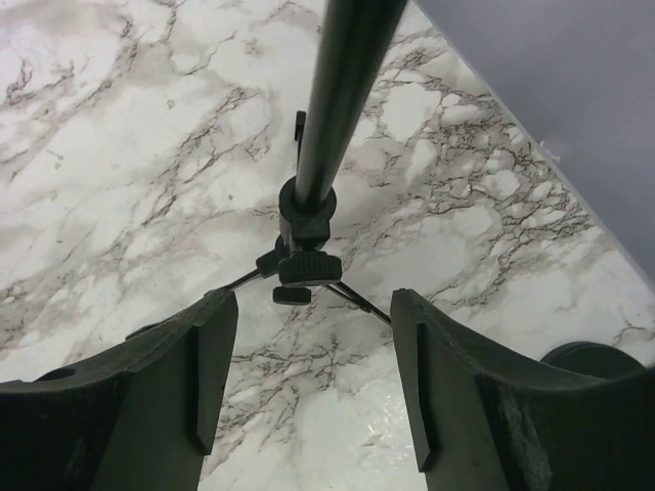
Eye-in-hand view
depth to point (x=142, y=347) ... 91 mm.
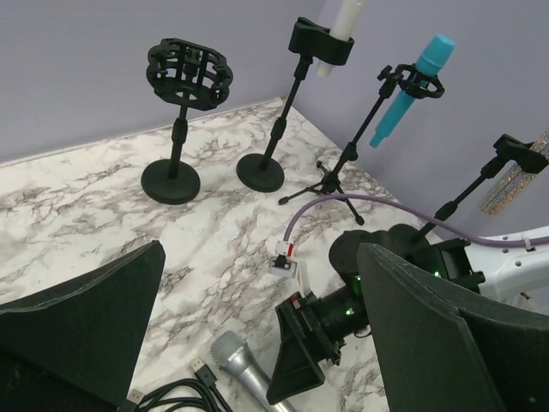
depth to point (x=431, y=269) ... 378 mm.
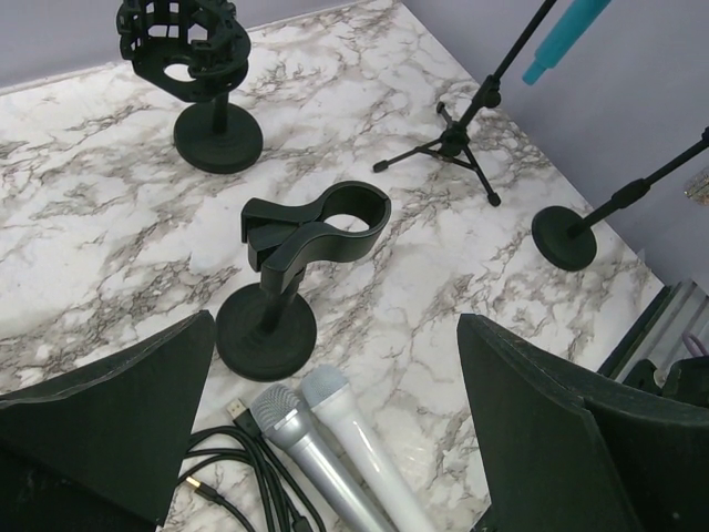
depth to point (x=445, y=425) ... 494 mm.
